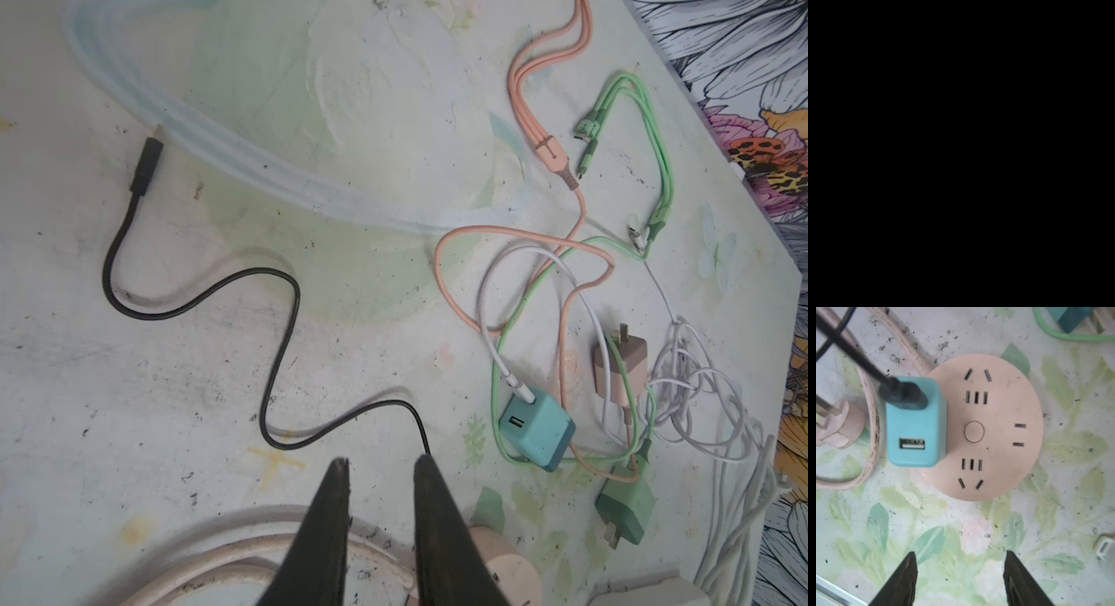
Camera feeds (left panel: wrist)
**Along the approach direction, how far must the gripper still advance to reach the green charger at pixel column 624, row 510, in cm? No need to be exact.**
13 centimetres.

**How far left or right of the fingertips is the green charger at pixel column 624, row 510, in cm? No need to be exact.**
21 centimetres to the right.

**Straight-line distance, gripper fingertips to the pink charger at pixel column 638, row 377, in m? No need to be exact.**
0.31 metres.

